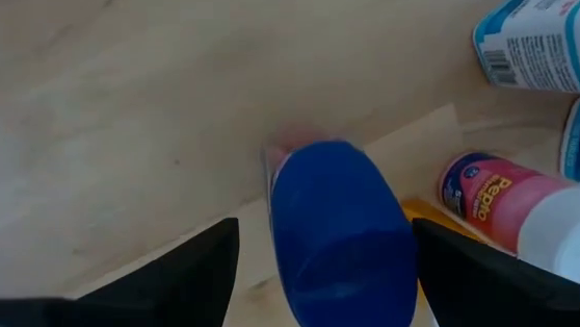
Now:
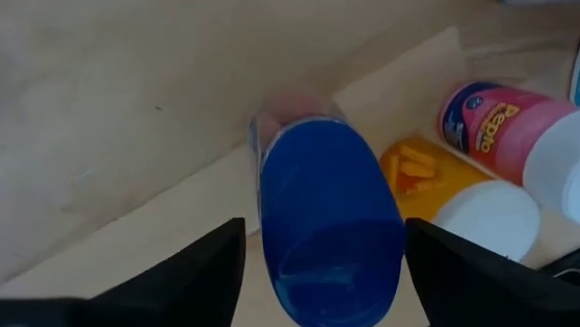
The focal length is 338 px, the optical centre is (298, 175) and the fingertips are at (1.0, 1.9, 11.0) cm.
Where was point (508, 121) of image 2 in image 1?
[502, 192]
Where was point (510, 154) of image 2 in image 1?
[506, 223]
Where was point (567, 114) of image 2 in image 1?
[557, 189]
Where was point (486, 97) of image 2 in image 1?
[482, 168]
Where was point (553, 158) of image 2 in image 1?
[545, 231]
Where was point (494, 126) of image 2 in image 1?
[489, 196]
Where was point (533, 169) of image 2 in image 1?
[527, 239]
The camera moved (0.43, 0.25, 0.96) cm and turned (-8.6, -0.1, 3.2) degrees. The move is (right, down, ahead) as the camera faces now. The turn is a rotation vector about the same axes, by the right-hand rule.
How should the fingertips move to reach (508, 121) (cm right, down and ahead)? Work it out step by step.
Match in image 1: (502, 192)
Lens distortion: small
Corrected for the turn = (502, 192) rotated by (8.6, 0.1, -3.2) degrees = (503, 130)
Shift in y = 130 - 121 = 9 px, too small to triangulate
Estimated depth: about 13.5 cm
Right of the camera = (x - centre x) * depth / focal length = (508 - 298) * 13.5 / 338 = 8.4 cm
Down from the camera = (y - centre y) * depth / focal length = (121 - 175) * 13.5 / 338 = -2.2 cm
From the fingertips = (right, down, depth) - fingertips = (8.4, -2.2, 13.5) - (1.0, 1.9, 11.0) = (7.4, -4.1, 2.5) cm
Would the fingertips close on that exact spot? no
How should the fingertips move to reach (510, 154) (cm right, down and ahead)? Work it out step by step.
Match in image 1: (506, 223)
Lens distortion: small
Corrected for the turn = (506, 223) rotated by (8.6, 0.1, -3.2) degrees = (506, 160)
Shift in y = 160 - 154 = 6 px, too small to triangulate
Estimated depth: about 12.9 cm
Right of the camera = (x - centre x) * depth / focal length = (510 - 298) * 12.9 / 338 = 8.1 cm
Down from the camera = (y - centre y) * depth / focal length = (154 - 175) * 12.9 / 338 = -0.8 cm
From the fingertips = (right, down, depth) - fingertips = (8.1, -0.8, 12.9) - (1.0, 1.9, 11.0) = (7.1, -2.7, 1.9) cm
Would the fingertips close on that exact spot? no
